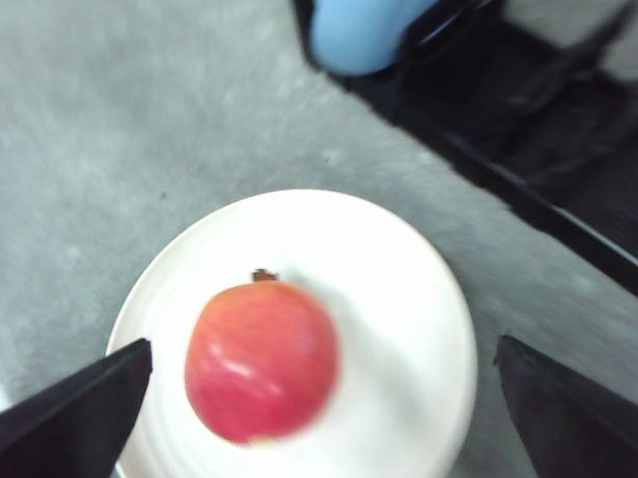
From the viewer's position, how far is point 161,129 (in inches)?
14.59

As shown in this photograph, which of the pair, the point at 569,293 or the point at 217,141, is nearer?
the point at 569,293

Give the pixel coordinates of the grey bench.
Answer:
(109,149)

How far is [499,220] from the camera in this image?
28.7 centimetres

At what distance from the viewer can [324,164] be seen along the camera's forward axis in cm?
33.0

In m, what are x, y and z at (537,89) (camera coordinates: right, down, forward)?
(0.136, -0.093, 0.291)

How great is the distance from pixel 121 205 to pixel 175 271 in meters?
0.082

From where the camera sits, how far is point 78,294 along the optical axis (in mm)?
319

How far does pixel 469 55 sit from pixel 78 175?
30.2 cm

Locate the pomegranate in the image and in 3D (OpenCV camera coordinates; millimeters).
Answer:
(263, 361), at (-25, 54, 206)

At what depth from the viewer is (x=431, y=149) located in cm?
31.5

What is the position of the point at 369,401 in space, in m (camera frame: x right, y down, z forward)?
(0.027, 0.086, 0.247)

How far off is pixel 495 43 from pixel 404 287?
0.188 meters

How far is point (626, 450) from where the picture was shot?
2.82 inches

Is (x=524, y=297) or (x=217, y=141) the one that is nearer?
(x=524, y=297)

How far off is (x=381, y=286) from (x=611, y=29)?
0.203m

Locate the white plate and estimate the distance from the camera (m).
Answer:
(417, 305), 0.258 m

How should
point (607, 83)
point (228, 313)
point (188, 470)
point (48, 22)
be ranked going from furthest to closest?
point (48, 22)
point (607, 83)
point (188, 470)
point (228, 313)

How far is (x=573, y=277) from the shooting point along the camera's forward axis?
0.264m

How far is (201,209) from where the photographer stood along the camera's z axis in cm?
33.3
